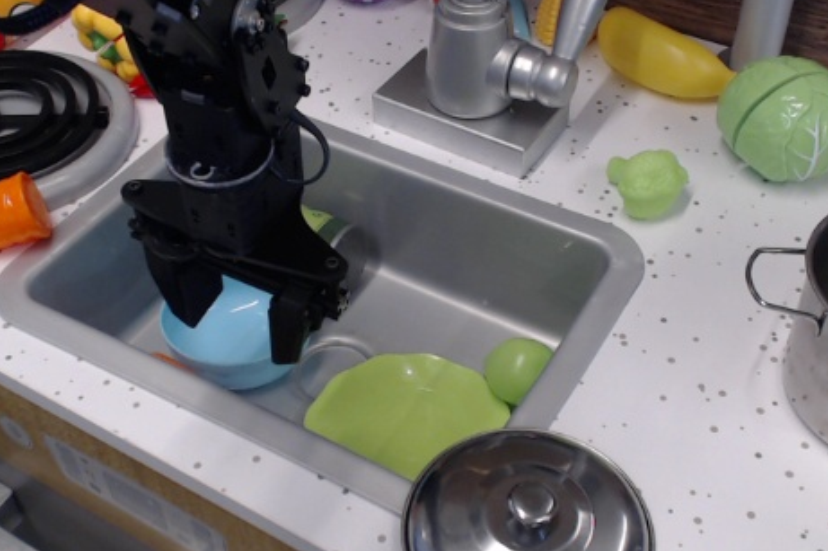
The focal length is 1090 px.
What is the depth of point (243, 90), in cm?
37.6
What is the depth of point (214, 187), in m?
0.395
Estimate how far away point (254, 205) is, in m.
0.418
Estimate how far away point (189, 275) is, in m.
0.474
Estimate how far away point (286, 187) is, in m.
0.441
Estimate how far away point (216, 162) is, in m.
0.397
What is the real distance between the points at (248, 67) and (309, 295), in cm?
11.5
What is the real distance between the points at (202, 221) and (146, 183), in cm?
4.3
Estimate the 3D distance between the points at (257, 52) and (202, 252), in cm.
12.2
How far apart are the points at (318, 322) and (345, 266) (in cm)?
5.9
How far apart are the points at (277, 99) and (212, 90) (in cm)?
2.4
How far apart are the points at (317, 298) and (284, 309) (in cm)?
1.4
